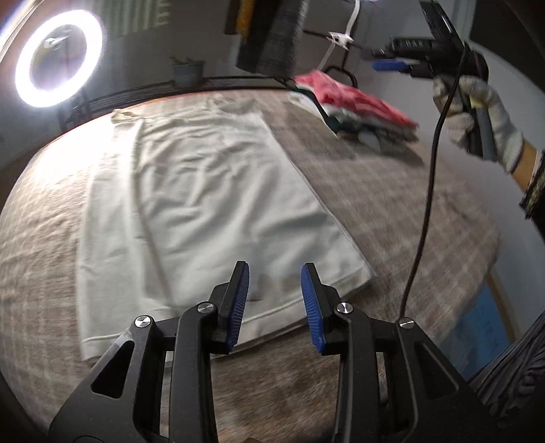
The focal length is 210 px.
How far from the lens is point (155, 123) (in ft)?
1.04

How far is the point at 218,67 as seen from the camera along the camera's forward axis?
3.775 ft

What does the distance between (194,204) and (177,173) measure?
0.06 metres

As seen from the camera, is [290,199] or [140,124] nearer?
[290,199]

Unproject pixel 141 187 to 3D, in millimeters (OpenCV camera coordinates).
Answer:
(-154, -33, 209)

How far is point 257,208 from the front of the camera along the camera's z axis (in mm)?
212

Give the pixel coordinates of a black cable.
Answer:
[430,190]

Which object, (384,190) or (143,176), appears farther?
(384,190)

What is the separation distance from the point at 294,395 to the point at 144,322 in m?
0.12

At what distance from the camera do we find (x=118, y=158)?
0.24m

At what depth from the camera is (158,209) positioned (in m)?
0.20

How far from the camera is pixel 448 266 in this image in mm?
198

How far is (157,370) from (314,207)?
0.650 ft

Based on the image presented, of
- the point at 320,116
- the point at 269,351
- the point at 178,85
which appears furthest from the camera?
the point at 178,85

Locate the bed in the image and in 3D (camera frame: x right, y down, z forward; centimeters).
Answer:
(391, 211), at (15.7, -0.5, 24.7)

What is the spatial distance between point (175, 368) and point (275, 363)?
107 mm

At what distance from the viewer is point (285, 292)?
0.16 metres

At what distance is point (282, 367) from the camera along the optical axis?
0.404 ft

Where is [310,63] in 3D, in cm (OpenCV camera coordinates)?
(29.5, -119.9, 132.4)
